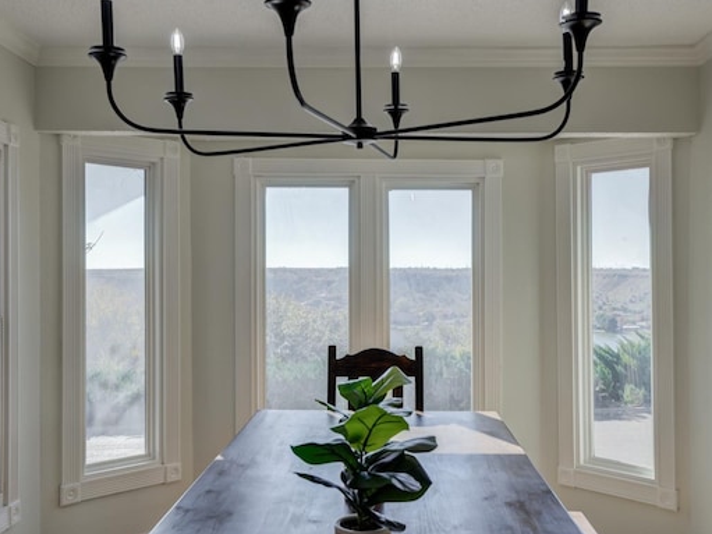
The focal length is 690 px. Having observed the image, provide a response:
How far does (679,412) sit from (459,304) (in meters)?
1.18

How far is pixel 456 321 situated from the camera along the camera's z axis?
3689 mm

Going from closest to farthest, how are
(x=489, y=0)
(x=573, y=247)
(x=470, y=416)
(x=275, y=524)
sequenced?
1. (x=275, y=524)
2. (x=489, y=0)
3. (x=470, y=416)
4. (x=573, y=247)

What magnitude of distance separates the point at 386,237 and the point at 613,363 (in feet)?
4.34

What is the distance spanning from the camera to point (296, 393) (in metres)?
3.72

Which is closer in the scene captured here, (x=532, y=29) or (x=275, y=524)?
(x=275, y=524)

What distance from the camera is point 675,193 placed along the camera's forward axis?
3.18 meters

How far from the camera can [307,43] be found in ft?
9.81

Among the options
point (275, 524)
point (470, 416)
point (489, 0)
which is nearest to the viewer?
point (275, 524)

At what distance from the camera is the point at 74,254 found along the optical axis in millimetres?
3276

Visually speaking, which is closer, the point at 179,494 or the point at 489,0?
the point at 489,0

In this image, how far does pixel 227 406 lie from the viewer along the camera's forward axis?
12.1 feet

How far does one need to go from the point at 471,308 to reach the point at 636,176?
1.06m

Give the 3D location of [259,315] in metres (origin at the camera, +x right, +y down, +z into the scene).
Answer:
(-0.51, 0.26, 3.68)

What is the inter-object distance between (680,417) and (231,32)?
2.66 metres

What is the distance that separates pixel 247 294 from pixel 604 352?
1.86m

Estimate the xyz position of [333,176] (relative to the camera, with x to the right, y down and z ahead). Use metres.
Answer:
(-0.12, -0.48, 3.64)

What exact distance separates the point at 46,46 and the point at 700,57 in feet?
9.39

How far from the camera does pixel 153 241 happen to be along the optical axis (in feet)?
11.6

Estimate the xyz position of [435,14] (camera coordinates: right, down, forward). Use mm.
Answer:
(304, -963, 2622)

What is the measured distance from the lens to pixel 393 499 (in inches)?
49.7

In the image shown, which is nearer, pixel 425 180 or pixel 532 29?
pixel 532 29

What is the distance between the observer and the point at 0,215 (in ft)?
9.28
